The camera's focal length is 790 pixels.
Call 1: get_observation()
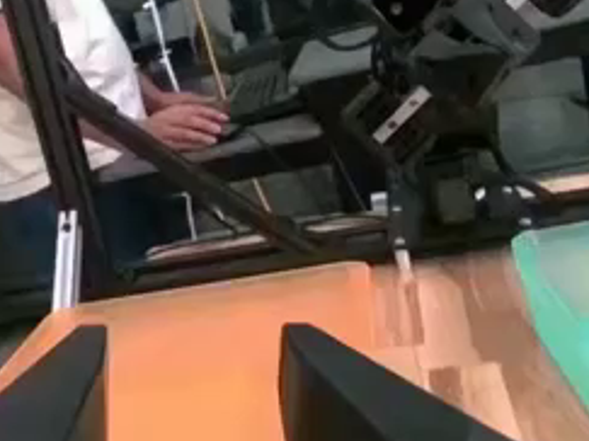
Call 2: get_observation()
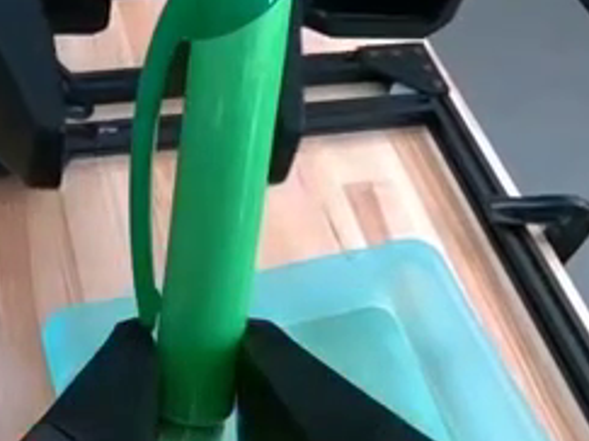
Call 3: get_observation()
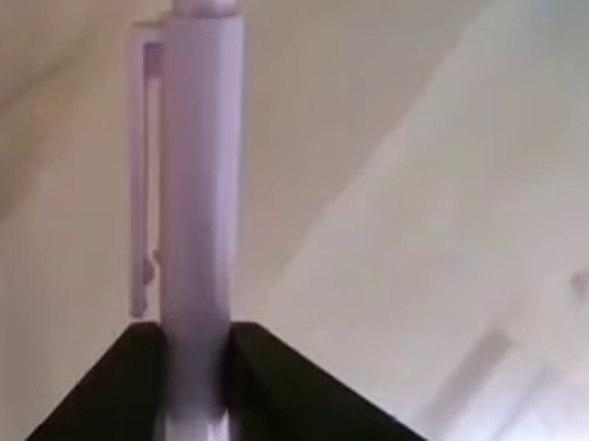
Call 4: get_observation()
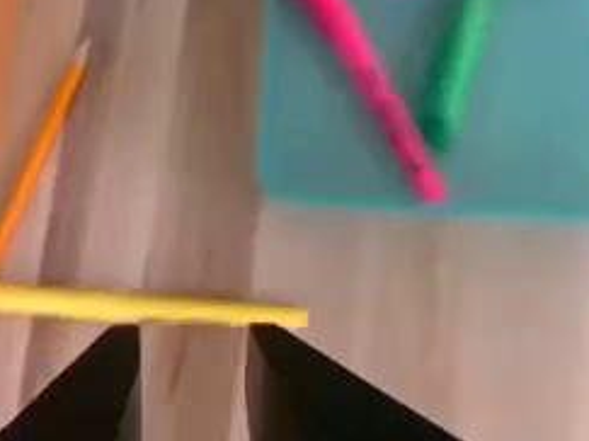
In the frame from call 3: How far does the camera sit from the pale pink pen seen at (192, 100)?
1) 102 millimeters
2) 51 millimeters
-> 1
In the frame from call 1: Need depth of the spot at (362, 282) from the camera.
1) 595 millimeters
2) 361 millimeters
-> 1
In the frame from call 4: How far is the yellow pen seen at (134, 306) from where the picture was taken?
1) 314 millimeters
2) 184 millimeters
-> 1
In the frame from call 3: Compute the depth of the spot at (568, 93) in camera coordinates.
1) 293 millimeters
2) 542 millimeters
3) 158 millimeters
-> 3
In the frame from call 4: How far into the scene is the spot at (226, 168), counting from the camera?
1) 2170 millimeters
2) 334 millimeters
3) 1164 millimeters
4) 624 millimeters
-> 2
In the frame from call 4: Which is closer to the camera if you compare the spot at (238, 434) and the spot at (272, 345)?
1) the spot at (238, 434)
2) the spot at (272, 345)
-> 2
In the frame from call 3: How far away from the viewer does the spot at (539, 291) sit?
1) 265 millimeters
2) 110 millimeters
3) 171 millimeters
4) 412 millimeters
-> 3
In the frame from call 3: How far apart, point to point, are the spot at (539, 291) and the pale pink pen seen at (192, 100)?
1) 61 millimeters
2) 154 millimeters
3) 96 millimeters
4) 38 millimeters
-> 3
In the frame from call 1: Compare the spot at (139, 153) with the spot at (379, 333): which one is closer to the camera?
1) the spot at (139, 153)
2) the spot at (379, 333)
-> 2
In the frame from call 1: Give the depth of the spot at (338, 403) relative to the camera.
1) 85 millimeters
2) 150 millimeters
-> 1
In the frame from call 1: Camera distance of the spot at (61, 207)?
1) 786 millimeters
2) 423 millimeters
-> 1
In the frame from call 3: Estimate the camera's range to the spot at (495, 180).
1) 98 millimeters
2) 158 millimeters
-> 2
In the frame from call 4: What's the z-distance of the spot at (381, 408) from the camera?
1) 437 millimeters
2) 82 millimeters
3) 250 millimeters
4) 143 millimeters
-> 2
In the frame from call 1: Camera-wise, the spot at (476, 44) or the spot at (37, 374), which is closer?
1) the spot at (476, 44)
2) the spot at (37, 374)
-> 2
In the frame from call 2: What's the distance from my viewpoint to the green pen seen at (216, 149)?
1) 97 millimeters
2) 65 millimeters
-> 1
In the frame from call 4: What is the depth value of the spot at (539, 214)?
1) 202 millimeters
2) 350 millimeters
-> 2
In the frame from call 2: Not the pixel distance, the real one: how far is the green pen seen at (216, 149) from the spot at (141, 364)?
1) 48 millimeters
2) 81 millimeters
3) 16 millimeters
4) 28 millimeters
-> 4
